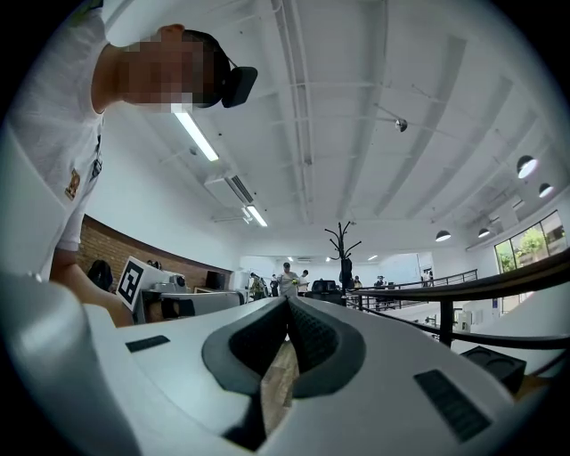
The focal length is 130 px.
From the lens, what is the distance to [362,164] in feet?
9.26

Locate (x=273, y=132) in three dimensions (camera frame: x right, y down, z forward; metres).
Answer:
(-0.244, -1.955, 2.338)

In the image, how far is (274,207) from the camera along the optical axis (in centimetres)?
461.9

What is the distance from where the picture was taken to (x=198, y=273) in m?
3.44

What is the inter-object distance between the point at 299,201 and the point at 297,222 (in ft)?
4.44

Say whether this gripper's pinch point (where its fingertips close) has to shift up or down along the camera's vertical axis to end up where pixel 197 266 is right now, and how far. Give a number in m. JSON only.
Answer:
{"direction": "down", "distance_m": 1.017}

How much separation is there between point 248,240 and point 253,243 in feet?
0.78

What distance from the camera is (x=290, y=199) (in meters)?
4.21

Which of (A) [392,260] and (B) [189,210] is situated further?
(A) [392,260]

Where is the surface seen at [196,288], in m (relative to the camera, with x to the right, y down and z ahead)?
(-2.488, 1.611, 3.169)

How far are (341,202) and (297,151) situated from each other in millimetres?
2626

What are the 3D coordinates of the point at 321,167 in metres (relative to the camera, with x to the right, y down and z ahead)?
(0.903, -1.608, 3.238)

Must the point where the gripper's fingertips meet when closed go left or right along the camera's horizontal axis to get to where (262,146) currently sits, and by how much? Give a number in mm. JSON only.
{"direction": "left", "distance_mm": 508}

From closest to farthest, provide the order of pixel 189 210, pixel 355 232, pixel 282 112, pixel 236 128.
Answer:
1. pixel 282 112
2. pixel 236 128
3. pixel 189 210
4. pixel 355 232

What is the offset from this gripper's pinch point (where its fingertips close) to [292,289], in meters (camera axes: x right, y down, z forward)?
(0.179, 1.535, 3.291)

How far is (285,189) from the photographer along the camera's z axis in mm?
3821

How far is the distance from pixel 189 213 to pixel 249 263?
10.549ft

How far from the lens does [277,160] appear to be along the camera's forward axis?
2965mm

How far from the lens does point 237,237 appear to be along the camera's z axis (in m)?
5.58

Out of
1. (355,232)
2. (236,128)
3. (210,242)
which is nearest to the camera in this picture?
(236,128)

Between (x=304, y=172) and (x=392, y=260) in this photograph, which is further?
(x=392, y=260)

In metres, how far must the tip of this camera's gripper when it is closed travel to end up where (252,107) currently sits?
2.94

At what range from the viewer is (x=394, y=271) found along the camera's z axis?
5.05 m

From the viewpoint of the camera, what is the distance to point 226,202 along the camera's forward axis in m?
3.28

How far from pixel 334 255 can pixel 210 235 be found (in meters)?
4.63

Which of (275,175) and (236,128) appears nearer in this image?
(236,128)

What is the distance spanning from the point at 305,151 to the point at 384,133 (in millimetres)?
1860
